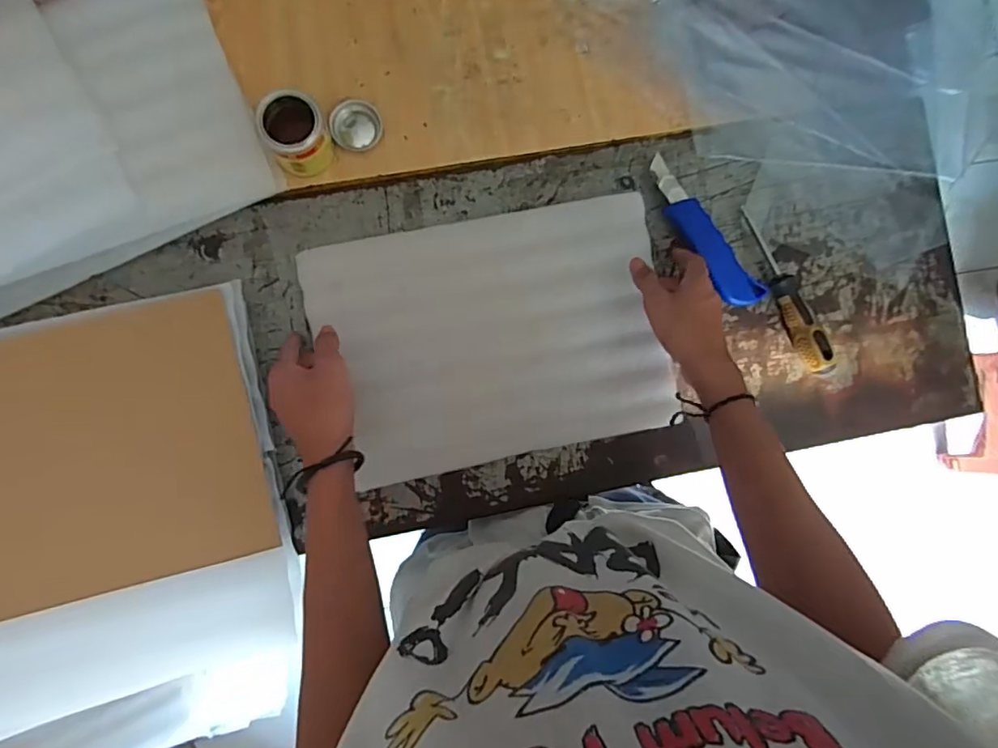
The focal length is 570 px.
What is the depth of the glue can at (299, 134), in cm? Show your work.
Edge pixels: (277, 91), (313, 177)
Real span across the view ≈ 8.6 cm
Span in the image = sqrt((313 - 277)^2 + (177 - 91)^2) = 93 px
Distance from the camera = focal length * real span / span in the image = 570 * 8.6 / 93 = 52.7 cm
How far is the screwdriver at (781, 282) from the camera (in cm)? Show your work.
Edge pixels: (742, 208), (826, 374)
Real span across the view ≈ 18.9 cm
Span in the image = sqrt((826 - 742)^2 + (374 - 208)^2) = 186 px
Distance from the camera = focal length * real span / span in the image = 570 * 18.9 / 186 = 57.9 cm
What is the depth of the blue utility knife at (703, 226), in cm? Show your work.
Edge pixels: (649, 164), (757, 303)
Real span across the view ≈ 17.7 cm
Span in the image = sqrt((757 - 649)^2 + (303 - 164)^2) = 176 px
Distance from the camera = focal length * real span / span in the image = 570 * 17.7 / 176 = 57.3 cm
